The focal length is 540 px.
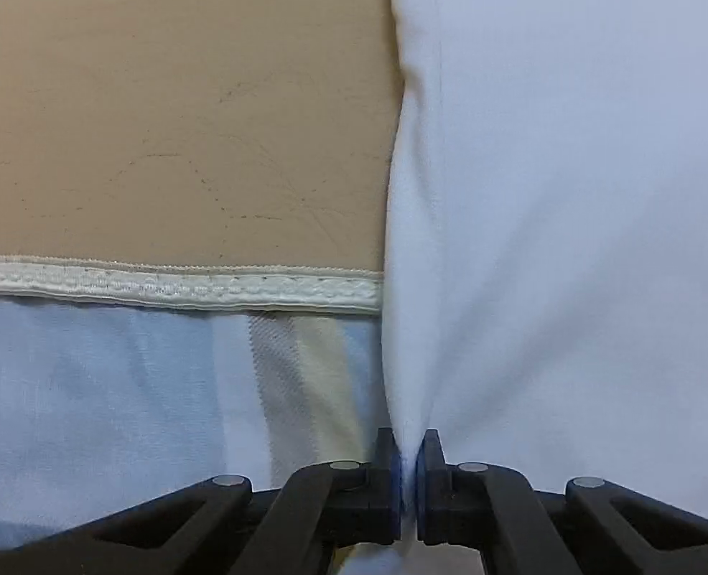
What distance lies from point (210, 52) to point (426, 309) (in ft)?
0.484

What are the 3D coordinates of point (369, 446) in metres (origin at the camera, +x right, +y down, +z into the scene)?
(0.004, 0.049, 0.164)

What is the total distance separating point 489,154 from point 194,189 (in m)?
0.108

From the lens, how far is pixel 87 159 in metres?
0.194

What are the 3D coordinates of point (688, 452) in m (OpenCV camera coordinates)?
(0.119, 0.059, 0.160)

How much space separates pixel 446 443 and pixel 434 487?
0.176 ft

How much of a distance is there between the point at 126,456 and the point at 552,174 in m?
0.179

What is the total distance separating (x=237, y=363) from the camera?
0.171 m

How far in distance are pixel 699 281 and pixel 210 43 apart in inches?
8.91

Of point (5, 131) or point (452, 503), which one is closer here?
point (452, 503)

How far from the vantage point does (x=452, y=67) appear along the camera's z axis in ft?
0.651

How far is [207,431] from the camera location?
164 millimetres

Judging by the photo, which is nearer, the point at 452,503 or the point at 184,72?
the point at 452,503

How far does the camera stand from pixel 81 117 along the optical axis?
0.660 ft

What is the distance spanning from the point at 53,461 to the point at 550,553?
16.2 cm

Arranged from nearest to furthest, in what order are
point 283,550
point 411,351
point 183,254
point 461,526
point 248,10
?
point 283,550, point 461,526, point 411,351, point 183,254, point 248,10

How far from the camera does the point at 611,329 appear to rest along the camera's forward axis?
172 mm

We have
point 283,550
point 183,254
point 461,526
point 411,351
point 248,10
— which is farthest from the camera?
point 248,10

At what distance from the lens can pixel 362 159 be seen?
0.641 ft

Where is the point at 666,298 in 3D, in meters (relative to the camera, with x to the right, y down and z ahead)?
(0.115, 0.003, 0.176)

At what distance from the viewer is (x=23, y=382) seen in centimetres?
16.6

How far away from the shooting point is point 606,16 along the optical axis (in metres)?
0.213

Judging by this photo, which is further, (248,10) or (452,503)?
(248,10)
